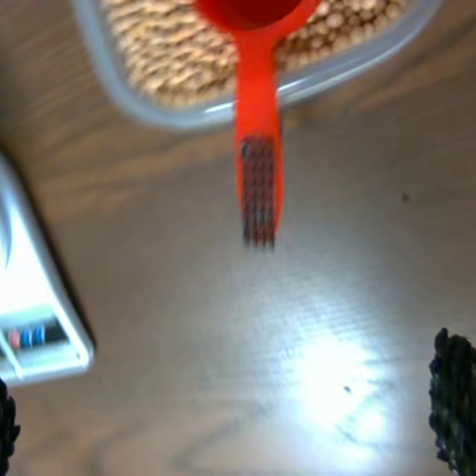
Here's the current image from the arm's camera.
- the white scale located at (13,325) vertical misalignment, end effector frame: down 14 centimetres
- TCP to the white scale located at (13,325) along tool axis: 22 centimetres
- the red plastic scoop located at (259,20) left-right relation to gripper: right
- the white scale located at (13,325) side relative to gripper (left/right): left
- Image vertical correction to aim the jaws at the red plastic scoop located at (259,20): up
